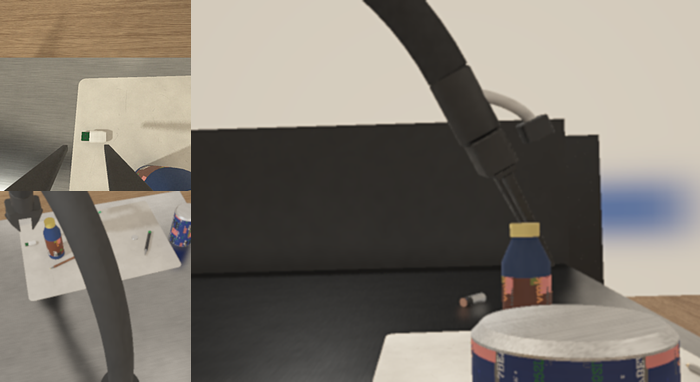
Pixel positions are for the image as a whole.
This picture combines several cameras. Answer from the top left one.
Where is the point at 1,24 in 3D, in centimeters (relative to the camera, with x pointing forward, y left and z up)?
(138.7, 85.5, 64.4)

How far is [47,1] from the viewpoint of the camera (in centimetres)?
144.0

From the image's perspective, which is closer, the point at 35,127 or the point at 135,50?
the point at 35,127

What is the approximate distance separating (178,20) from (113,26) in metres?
0.494

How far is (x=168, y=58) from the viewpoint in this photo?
0.838 ft

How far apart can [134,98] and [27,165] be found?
18.3 cm

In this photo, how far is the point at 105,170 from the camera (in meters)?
0.199

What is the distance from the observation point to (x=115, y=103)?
0.768 feet

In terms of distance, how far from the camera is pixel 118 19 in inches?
49.06

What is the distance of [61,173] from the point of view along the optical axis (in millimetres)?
204

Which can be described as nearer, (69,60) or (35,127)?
(35,127)

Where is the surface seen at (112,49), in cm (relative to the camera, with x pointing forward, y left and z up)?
(113.4, -12.3, 34.4)

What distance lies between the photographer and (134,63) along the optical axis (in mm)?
259

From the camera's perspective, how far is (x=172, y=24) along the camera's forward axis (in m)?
1.161

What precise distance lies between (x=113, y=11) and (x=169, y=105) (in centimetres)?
129.3

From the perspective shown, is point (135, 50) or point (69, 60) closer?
point (69, 60)

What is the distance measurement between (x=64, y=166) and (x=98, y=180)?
1.95 inches
